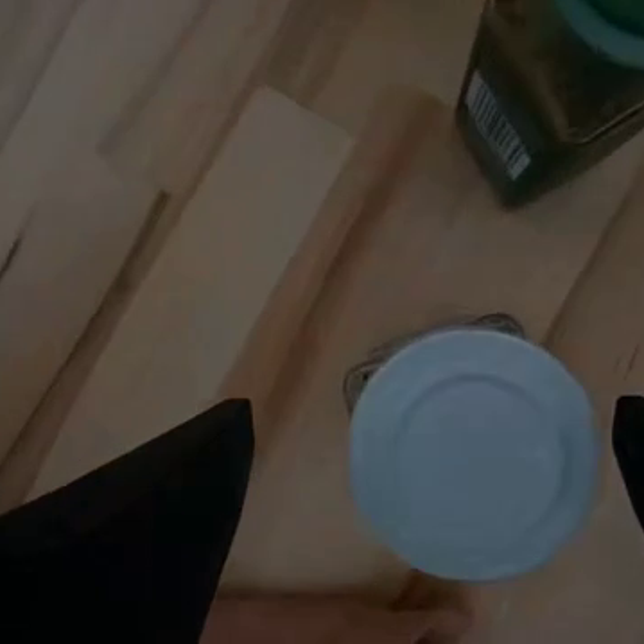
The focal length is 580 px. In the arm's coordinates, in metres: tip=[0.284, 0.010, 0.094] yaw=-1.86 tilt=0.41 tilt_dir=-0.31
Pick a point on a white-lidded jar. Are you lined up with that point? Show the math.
White-lidded jar: at (472, 452)
Spot straight below the gripper: (439, 427)
Gap right in the image ≈ 0.004 m
Gap up in the image ≈ -0.003 m
Image right, in the arm's axes = (cos(yaw), sin(yaw)) = (cos(-1.86), sin(-1.86)) = (-0.285, -0.958)
Image up, in the arm's axes = (-sin(yaw), cos(yaw)) = (0.958, -0.285)
Move = gap right · image right + gap up · image up = 0.004 · (-0.285, -0.958) + (-0.003) · (0.958, -0.285) = (-0.004, -0.003) m
New position = tip + move = (0.284, 0.010) + (-0.004, -0.003) = (0.280, 0.007) m
Length of the move = √((-0.004)² + (-0.003)²) = 0.005 m
Lined up (within 0.02 m)? 0.005 < 0.02, so yes
